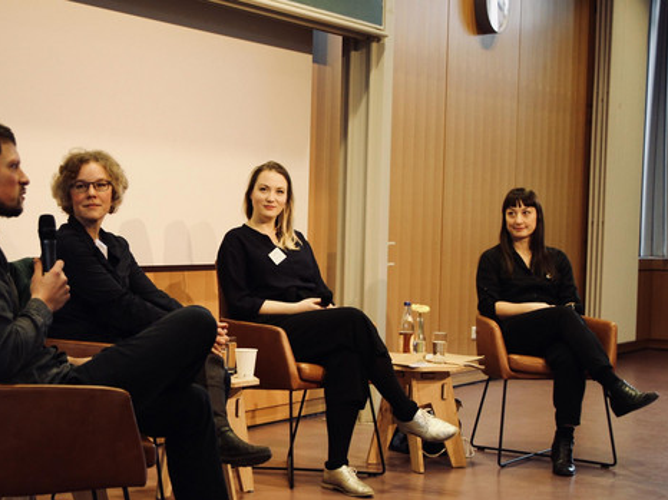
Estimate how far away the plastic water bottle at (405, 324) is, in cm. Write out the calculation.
Edges: (411, 302), (403, 353)
Real size ~ 24.2 cm
Size in the image = sqrt((411 - 403)**2 + (353 - 302)**2) = 52 px
Focal length ~ 1140 px
Depth = focal length * real size / size in the image = 1140 * 24.2 / 52 = 530.5 cm
